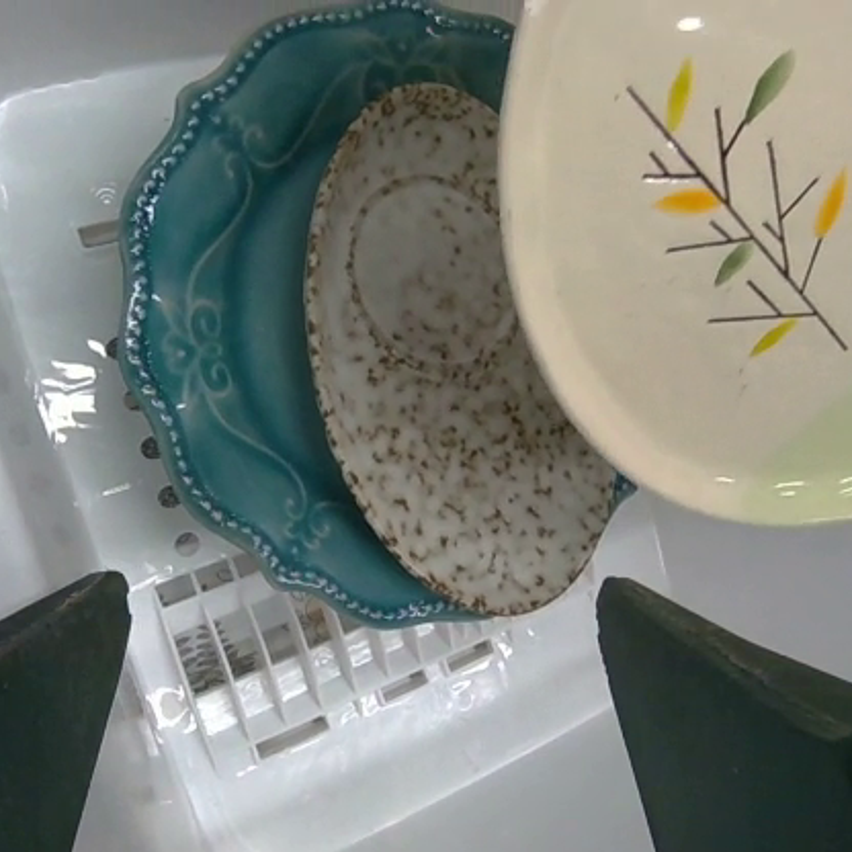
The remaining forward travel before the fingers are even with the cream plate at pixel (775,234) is 8.4 cm.
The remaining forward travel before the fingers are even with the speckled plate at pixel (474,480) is 9.2 cm.
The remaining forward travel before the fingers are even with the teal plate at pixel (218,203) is 13.7 cm.
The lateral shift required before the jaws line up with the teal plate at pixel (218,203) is 4.4 cm left.
